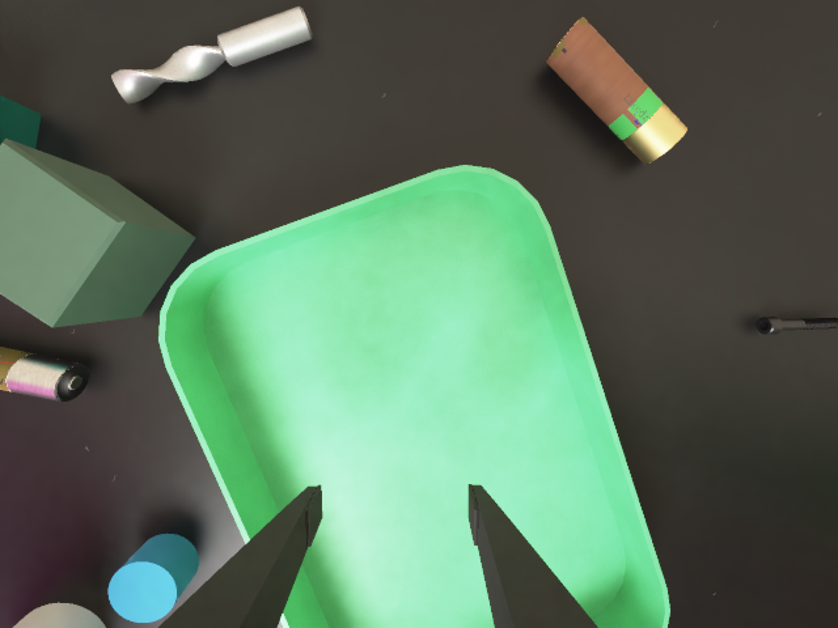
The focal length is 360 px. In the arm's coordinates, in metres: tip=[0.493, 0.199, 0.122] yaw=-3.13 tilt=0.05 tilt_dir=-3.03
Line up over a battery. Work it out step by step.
Battery: pixel (41, 376)
Going straight down, the gripper lands at: (395, 455)
Error right in the image ≈ -0.156 m
Error up in the image ≈ 0.049 m
Image right, in the arm's axes = (cos(yaw), sin(yaw)) = (cos(-3.13), sin(-3.13)) = (-1.000, -0.012)
Image up, in the arm's axes = (-sin(yaw), cos(yaw)) = (0.012, -1.000)
Move = error right · image right + error up · image up = -0.156 · (-1.000, -0.012) + 0.049 · (0.012, -1.000) = (0.157, -0.047) m
New position = tip + move = (0.493, 0.199) + (0.157, -0.047) = (0.650, 0.152) m
Length of the move = √(0.157² + (-0.047)²) = 0.164 m
Lined up before the move (within 0.02 m)? 0.164 ≥ 0.02, so no
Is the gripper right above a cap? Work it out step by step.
Cap: pixel (153, 578)
Going straight down, the gripper lands at: (395, 455)
Error right in the image ≈ -0.114 m
Error up in the image ≈ -0.049 m
Image right, in the arm's axes = (cos(yaw), sin(yaw)) = (cos(-3.13), sin(-3.13)) = (-1.000, -0.012)
Image up, in the arm's axes = (-sin(yaw), cos(yaw)) = (0.012, -1.000)
Move = error right · image right + error up · image up = -0.114 · (-1.000, -0.012) + (-0.049) · (0.012, -1.000) = (0.113, 0.050) m
New position = tip + move = (0.493, 0.199) + (0.113, 0.050) = (0.606, 0.249) m
Length of the move = √(0.113² + 0.050²) = 0.124 m
Lined up (within 0.02 m)? 0.124 ≥ 0.02, so no
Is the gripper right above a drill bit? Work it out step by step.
Drill bit: pixel (212, 58)
Going straight down, the gripper lands at: (395, 455)
Error right in the image ≈ -0.080 m
Error up in the image ≈ 0.190 m
Image right, in the arm's axes = (cos(yaw), sin(yaw)) = (cos(-3.13), sin(-3.13)) = (-1.000, -0.012)
Image up, in the arm's axes = (-sin(yaw), cos(yaw)) = (0.012, -1.000)
Move = error right · image right + error up · image up = -0.080 · (-1.000, -0.012) + 0.190 · (0.012, -1.000) = (0.082, -0.189) m
New position = tip + move = (0.493, 0.199) + (0.082, -0.189) = (0.575, 0.010) m
Length of the move = √(0.082² + (-0.189)²) = 0.206 m
Lined up (within 0.02 m)? 0.206 ≥ 0.02, so no
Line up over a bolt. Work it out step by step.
Bolt: pixel (788, 325)
Going straight down, the gripper lands at: (395, 455)
Error right in the image ≈ 0.207 m
Error up in the image ≈ 0.067 m
Image right, in the arm's axes = (cos(yaw), sin(yaw)) = (cos(-3.13), sin(-3.13)) = (-1.000, -0.012)
Image up, in the arm's axes = (-sin(yaw), cos(yaw)) = (0.012, -1.000)
Move = error right · image right + error up · image up = 0.207 · (-1.000, -0.012) + 0.067 · (0.012, -1.000) = (-0.206, -0.069) m
New position = tip + move = (0.493, 0.199) + (-0.206, -0.069) = (0.287, 0.130) m
Length of the move = √((-0.206)² + (-0.069)²) = 0.217 m
Lined up before the move (within 0.02 m)? 0.217 ≥ 0.02, so no
